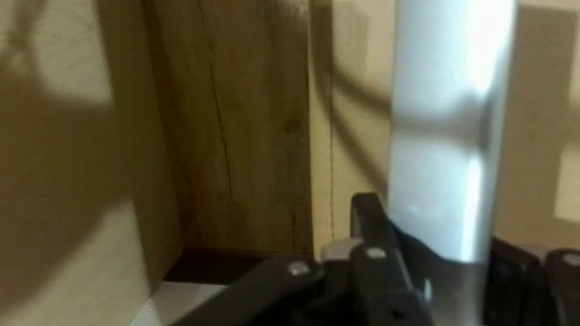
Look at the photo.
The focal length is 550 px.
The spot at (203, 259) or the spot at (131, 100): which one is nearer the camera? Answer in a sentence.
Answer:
It's the spot at (131, 100).
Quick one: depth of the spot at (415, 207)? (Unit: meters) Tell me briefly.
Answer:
About 0.140 meters.
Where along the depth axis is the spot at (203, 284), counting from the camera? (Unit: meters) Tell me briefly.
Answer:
Approximately 1.002 meters.
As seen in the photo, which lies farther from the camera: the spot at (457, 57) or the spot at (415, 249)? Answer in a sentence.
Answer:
I'd go with the spot at (415, 249).
